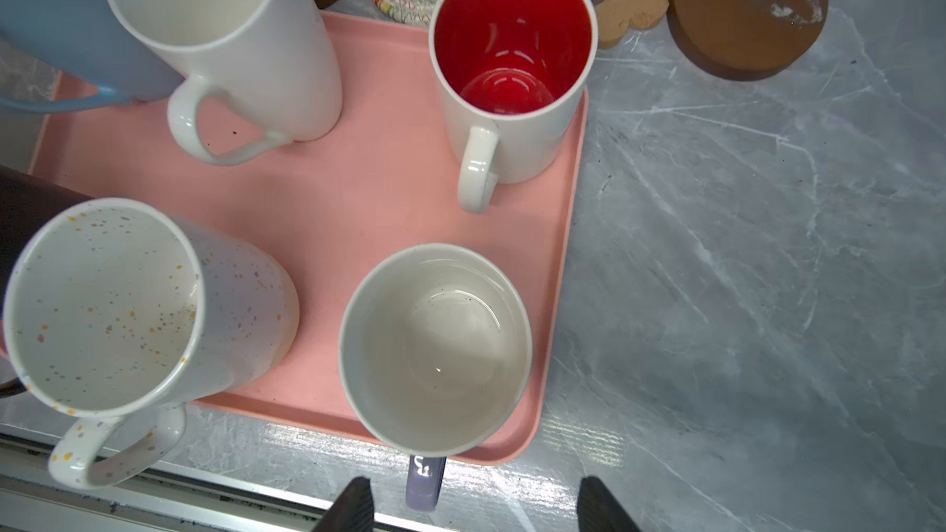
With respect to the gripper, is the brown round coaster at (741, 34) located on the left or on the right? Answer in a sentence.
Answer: To line up with the brown round coaster at (741, 34), the gripper must shift right.
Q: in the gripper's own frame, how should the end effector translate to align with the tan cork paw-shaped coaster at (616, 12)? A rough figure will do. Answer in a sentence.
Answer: Before approaching the tan cork paw-shaped coaster at (616, 12), the arm must first move 10 cm to the right and 15 cm up.
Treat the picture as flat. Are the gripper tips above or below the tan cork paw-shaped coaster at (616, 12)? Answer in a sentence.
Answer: The gripper tips appear below the tan cork paw-shaped coaster at (616, 12) in the picture.
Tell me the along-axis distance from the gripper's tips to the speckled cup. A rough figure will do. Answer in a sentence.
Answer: Along the tool axis, the speckled cup sits beyond the tool tip by 12 cm.
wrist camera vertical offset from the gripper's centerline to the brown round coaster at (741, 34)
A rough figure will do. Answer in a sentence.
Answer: The up/down move of the end effector in its own frame that lines it up with the brown round coaster at (741, 34) is 13 cm up.
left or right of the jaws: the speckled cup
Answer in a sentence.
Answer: Compared with the jaws, the speckled cup is off to the left.
